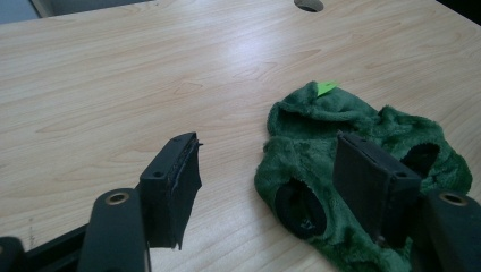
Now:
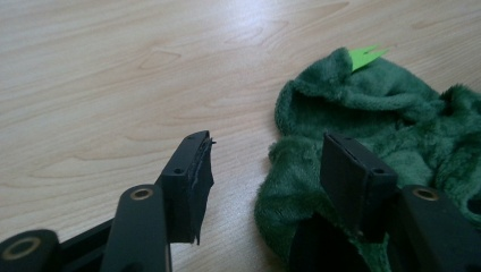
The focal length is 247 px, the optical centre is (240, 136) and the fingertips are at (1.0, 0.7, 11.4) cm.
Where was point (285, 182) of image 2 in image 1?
[273, 163]
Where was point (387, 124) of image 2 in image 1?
[342, 131]
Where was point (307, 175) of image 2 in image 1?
[287, 159]
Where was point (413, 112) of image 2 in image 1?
[359, 123]
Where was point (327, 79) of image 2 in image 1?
[301, 101]
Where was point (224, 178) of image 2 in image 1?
[234, 164]
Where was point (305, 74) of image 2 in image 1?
[287, 98]
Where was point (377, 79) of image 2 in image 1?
[333, 101]
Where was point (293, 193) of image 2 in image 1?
[278, 168]
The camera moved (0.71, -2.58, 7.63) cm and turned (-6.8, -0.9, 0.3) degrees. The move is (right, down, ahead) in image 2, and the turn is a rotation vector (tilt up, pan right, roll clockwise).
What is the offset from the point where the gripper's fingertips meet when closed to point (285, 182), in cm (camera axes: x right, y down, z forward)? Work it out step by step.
Match in image 1: (273, 163)
Lens distortion: small
With the camera's turn undone = (273, 163) rotated by (6.8, 0.9, -0.3) degrees = (277, 133)
Shift in y = 133 − 182 = -49 px
Pixels from centre = 133 − 136 = -3 px
Depth = (focal length × move down − pixels from centre × move ahead) / shift = (247 × (-2.58) − (-3) × 7.63) / (-49) = (-637.26 − (-22.89)) / (-49) = -614.37 / (-49) = 12.5 cm
Right of the camera = (x − centre x) × depth / focal length = (285 − 240) × 12.5 / 247 = 2.3 cm
Down from the camera = (y − centre y) × depth / focal length = (182 − 136) × 12.5 / 247 = 2.3 cm
From the fingertips = (right, down, depth) − fingertips = (2.3, 2.3, 12.5) − (1.0, 0.7, 11.4) = (1.3, 1.6, 1.1) cm
Would the fingertips close on that exact spot? no
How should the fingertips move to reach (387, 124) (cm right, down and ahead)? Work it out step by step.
Match in image 1: (342, 131)
Lens distortion: small
With the camera's turn undone = (342, 131) rotated by (6.8, 0.9, -0.3) degrees = (347, 101)
Shift in x = 347 − 387 = -40 px
Pixels from centre = 347 − 240 = 107 px
Depth = (focal length × move right − pixels from centre × move ahead) / shift = (247 × 0.71 − 107 × 7.63) / (-40) = (175.37 − 816.41) / (-40) = -641.04 / (-40) = 16.0 cm
Right of the camera = (x − centre x) × depth / focal length = (387 − 240) × 16.0 / 247 = 9.5 cm
Down from the camera = (y − centre y) × depth / focal length = (124 − 136) × 16.0 / 247 = -0.8 cm
From the fingertips = (right, down, depth) − fingertips = (9.5, -0.8, 16.0) − (1.0, 0.7, 11.4) = (8.5, -1.5, 4.6) cm
Would the fingertips close on that exact spot? no
